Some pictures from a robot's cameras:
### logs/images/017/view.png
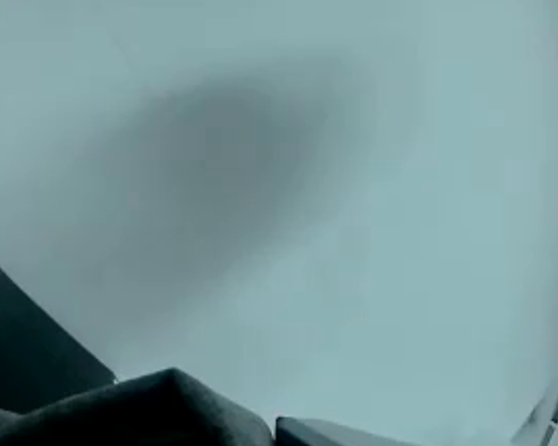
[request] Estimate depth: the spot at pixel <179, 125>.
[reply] 39.9 cm
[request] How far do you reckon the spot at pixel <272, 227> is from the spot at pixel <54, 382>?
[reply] 39.2 cm
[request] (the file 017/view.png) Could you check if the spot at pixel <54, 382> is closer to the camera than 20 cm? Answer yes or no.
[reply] No
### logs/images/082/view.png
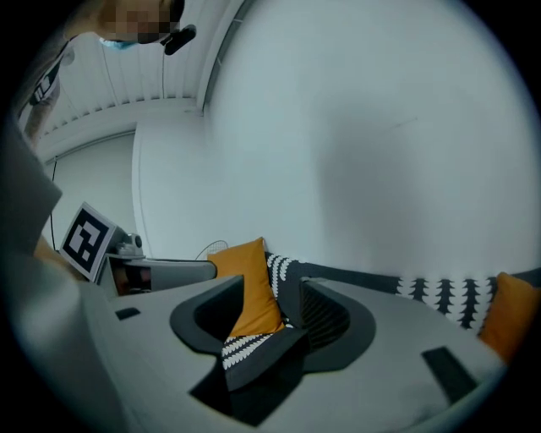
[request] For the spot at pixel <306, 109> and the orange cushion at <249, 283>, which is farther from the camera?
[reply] The orange cushion at <249, 283>
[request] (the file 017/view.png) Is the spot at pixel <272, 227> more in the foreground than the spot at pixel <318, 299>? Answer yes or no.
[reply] Yes
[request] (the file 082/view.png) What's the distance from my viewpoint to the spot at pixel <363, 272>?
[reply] 31.5 cm
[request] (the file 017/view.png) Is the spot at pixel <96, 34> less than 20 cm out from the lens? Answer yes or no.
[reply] No
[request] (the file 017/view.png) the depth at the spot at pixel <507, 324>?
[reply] 103.2 cm
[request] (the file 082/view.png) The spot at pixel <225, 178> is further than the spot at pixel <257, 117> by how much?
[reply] 53.7 cm
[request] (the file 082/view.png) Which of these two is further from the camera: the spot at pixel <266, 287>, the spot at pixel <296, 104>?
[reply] The spot at pixel <266, 287>
